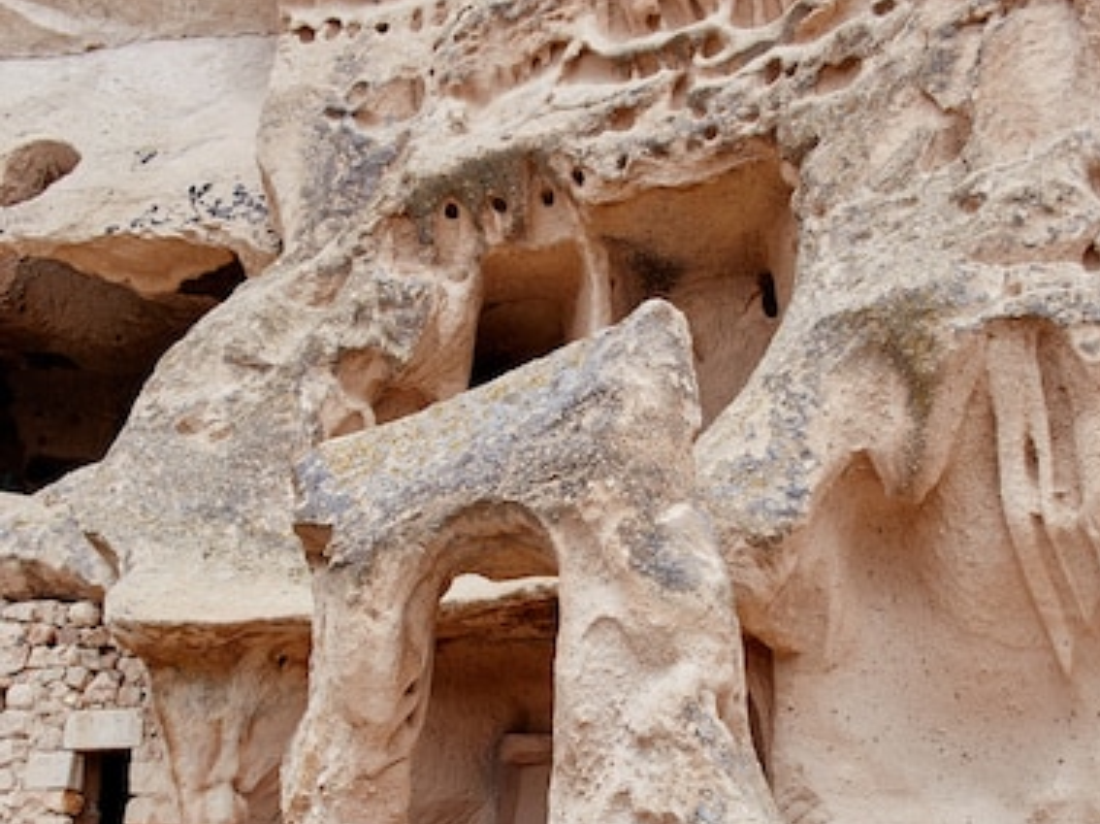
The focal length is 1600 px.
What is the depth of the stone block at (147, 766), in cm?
861.7
